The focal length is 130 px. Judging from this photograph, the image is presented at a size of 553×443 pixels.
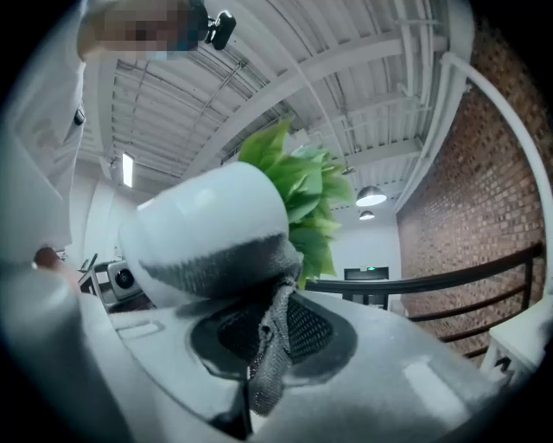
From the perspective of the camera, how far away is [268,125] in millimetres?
1607

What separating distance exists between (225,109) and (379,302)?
8.09m

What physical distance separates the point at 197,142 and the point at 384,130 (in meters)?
3.31

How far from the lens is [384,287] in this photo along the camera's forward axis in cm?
56.4

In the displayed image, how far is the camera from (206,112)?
1.40 m

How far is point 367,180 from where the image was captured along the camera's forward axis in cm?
330.1

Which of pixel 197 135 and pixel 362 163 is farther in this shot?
pixel 362 163

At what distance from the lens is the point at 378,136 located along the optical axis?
1748mm

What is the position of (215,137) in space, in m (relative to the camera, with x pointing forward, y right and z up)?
(1.710, -0.953, 1.342)

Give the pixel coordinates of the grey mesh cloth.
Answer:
(265,351)

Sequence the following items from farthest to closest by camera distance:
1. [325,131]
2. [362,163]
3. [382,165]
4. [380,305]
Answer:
[380,305] > [382,165] > [362,163] > [325,131]

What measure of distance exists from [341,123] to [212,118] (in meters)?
1.96

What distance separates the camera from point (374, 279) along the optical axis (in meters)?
4.70

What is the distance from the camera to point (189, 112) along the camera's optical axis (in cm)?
135.1

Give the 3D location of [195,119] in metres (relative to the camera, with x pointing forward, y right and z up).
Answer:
(1.491, -1.235, 1.577)

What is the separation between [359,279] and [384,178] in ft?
14.23

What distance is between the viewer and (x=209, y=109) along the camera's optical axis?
1371 mm
